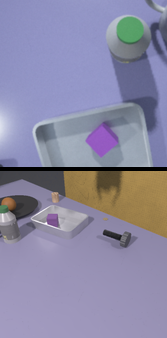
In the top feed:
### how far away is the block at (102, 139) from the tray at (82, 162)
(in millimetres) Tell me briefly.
Estimated: 74 millimetres.

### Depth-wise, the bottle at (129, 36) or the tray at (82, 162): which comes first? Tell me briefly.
The bottle, by the look of it.

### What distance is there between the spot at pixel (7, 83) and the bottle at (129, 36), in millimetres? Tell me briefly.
245 millimetres

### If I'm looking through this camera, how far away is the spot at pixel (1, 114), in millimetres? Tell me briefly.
It's about 378 millimetres away.

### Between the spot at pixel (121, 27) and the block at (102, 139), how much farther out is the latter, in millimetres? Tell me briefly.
Something like 82 millimetres.

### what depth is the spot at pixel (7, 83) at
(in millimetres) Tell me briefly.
The depth is 376 millimetres.

